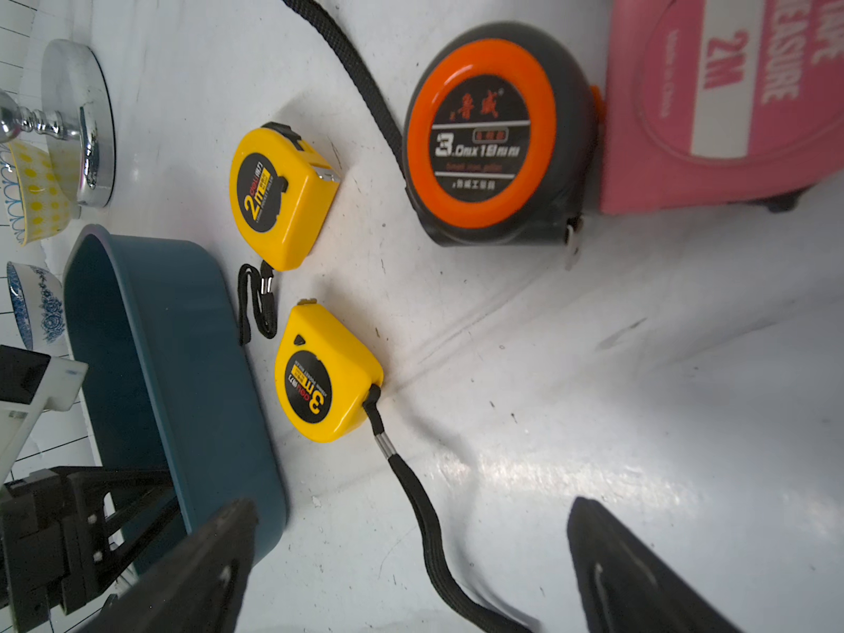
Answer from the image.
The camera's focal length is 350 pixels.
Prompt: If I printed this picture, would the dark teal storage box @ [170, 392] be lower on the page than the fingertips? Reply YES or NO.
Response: NO

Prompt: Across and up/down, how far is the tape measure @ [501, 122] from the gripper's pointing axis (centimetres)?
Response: right: 2 cm, then up: 9 cm

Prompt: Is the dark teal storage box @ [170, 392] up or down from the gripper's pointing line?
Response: down

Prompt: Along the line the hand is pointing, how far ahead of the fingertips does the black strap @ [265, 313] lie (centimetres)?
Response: ~14 cm

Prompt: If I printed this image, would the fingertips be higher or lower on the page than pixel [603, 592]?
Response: higher

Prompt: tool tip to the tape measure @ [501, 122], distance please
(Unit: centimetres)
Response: ~10 cm

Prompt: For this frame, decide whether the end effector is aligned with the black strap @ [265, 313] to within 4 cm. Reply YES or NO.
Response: NO

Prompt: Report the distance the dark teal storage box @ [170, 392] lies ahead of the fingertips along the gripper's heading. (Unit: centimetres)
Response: ~10 cm

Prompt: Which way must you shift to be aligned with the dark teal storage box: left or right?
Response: left

